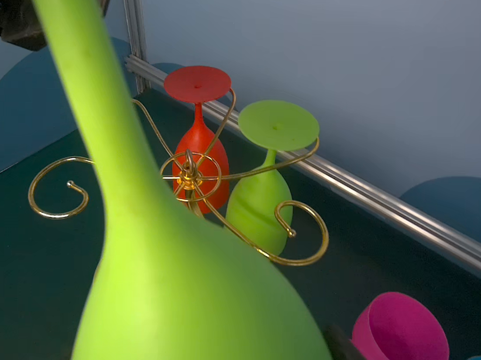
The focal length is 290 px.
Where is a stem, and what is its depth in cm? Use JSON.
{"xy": [76, 8], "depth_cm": 5.5}
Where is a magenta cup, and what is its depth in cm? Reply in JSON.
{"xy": [399, 336], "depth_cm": 37.9}
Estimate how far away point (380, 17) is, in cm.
45.5
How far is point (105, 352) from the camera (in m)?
0.06
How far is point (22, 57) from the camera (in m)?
0.69
